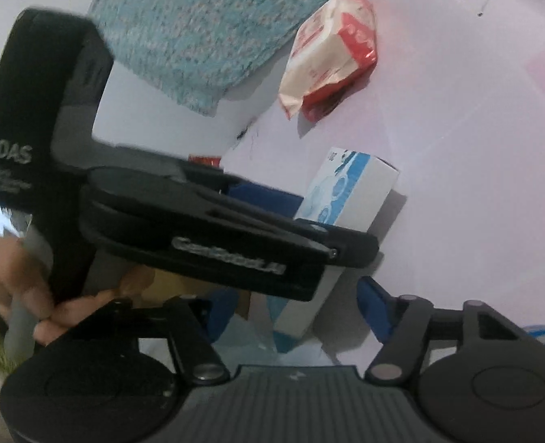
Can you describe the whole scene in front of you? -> Black gripper parts fill much of the left and bottom of the view, with a small pale box with blue markings at the jaws. It is over a pale pinkish surface, where a red and white item also lies. A teal patterned material is visible at the top, and part of a person's hand shows at the left edge.
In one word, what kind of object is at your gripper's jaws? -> Box
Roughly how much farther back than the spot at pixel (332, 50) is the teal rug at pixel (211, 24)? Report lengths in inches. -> 40.2 inches
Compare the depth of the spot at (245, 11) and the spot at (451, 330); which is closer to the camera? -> the spot at (451, 330)
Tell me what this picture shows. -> It shows a close-up of a black gripper at a small white and blue box on a pale pinkish surface, with a red and white item nearby.
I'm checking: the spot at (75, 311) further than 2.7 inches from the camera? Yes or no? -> yes
